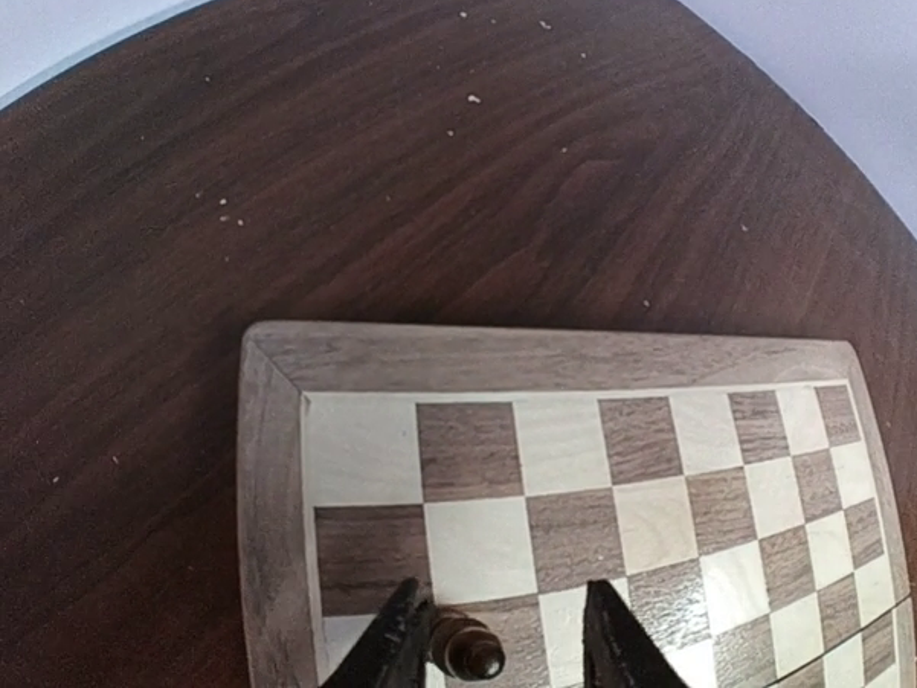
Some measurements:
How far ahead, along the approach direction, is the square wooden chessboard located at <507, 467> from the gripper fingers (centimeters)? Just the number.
5.7
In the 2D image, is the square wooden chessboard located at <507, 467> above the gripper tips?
yes
